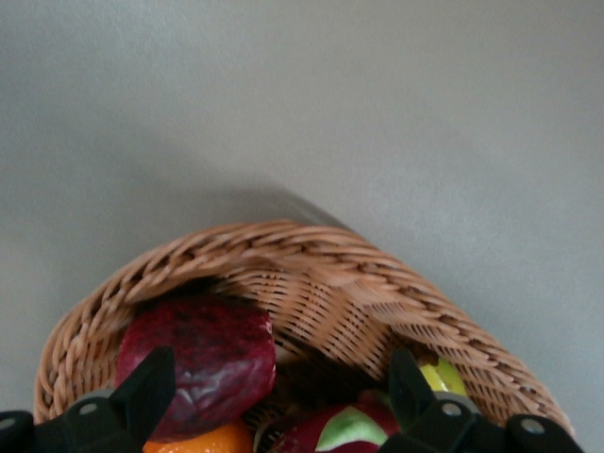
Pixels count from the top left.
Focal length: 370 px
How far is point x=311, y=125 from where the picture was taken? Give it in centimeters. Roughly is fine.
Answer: Point x=311, y=125 sits about 22cm away.
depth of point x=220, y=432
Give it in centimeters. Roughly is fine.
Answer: That's 20cm.
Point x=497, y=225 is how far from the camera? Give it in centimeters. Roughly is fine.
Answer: The camera is 25cm from point x=497, y=225.
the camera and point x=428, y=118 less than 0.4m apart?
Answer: yep
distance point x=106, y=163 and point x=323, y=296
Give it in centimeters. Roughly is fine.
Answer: Around 15cm, point to point.
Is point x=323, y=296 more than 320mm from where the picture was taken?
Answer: nope
